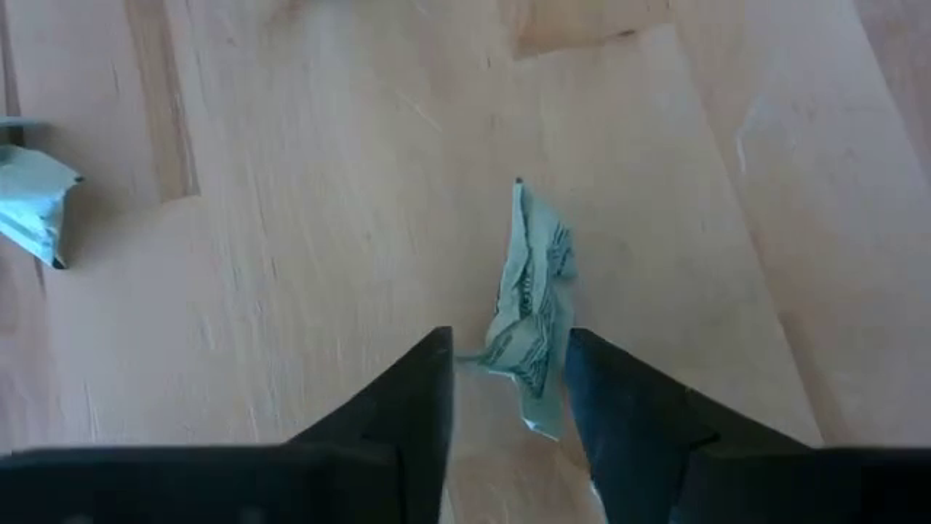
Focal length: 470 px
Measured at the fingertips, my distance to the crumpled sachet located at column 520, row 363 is 0.7 centimeters.
